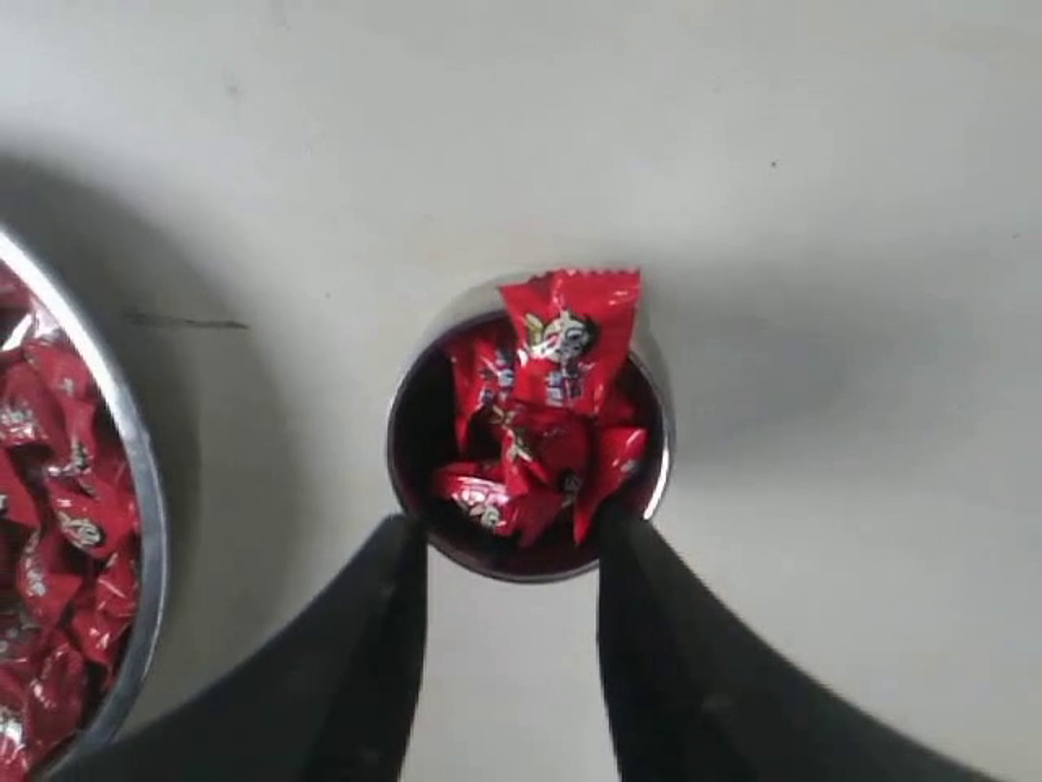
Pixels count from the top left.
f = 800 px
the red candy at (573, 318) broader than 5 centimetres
No.

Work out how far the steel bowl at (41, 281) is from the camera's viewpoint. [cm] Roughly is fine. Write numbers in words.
Twenty-three centimetres.

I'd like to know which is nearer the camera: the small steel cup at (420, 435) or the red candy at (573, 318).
The red candy.

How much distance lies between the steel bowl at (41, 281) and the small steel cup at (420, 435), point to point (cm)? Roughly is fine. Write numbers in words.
Twelve centimetres.

